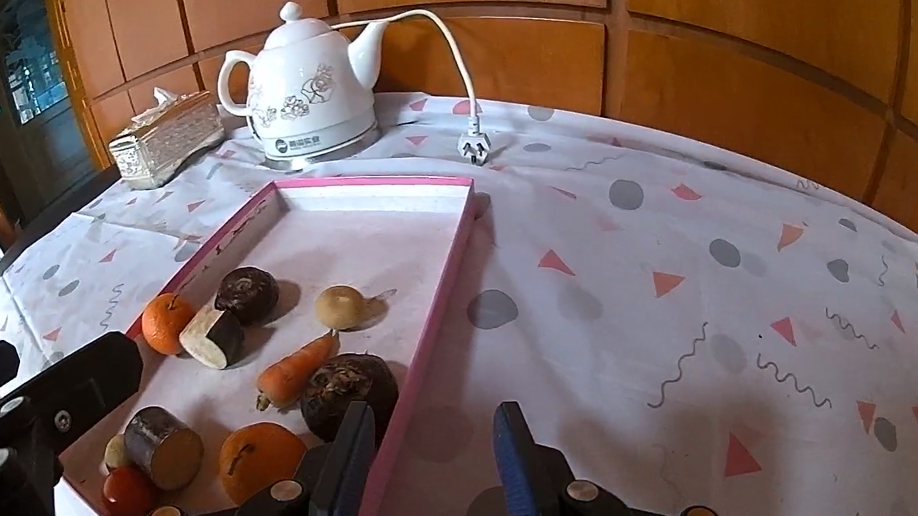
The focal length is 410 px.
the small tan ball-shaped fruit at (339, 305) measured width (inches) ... 1.2
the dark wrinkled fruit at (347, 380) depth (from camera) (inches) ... 6.8
